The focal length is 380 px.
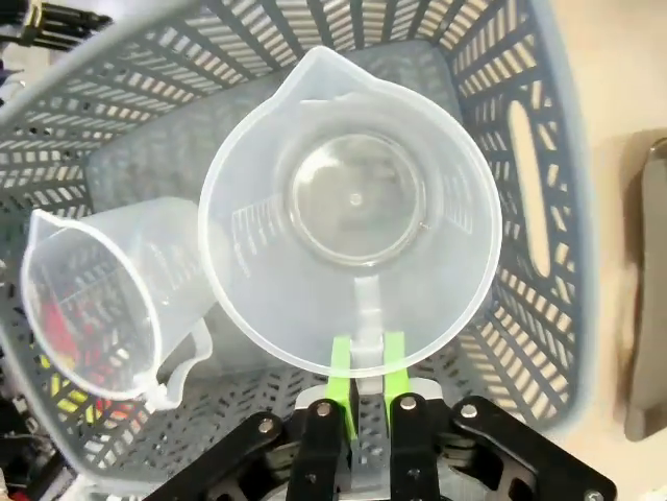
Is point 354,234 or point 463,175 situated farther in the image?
point 354,234

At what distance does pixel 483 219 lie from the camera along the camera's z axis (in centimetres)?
11.3

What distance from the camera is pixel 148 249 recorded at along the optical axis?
0.162 meters

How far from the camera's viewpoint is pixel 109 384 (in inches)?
6.78

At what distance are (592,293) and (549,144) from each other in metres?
0.061

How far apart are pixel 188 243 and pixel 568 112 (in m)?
0.195

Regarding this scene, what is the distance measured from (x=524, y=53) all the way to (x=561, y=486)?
14.5 cm

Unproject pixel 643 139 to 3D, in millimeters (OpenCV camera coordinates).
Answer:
(240, -91, 215)

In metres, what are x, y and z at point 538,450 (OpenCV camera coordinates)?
(0.052, 0.049, 0.078)

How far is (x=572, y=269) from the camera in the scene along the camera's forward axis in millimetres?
133

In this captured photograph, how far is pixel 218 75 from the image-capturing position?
0.201 meters

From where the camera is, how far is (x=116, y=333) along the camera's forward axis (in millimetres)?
211

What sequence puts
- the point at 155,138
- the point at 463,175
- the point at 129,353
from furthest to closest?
the point at 155,138, the point at 129,353, the point at 463,175

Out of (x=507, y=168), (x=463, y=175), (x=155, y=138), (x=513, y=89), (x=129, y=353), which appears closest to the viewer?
(x=463, y=175)

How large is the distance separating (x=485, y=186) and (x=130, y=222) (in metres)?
0.159

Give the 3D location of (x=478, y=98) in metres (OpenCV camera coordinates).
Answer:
(0.079, -0.087, 0.187)

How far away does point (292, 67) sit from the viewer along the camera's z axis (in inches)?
8.84

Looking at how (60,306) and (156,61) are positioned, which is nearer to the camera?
(156,61)

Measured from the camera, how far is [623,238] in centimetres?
23.8

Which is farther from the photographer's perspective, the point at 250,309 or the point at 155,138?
the point at 155,138

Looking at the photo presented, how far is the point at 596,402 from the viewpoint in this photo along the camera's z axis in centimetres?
27.9

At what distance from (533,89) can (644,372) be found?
12.31 inches

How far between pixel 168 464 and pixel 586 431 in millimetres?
367
